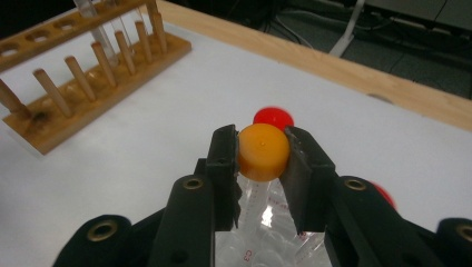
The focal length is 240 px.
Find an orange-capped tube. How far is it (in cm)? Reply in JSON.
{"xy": [264, 147], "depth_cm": 9.1}
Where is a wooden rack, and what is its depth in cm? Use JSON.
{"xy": [46, 120], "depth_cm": 26.2}
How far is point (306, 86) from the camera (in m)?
0.332
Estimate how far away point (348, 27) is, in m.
1.459
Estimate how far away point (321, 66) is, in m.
0.396
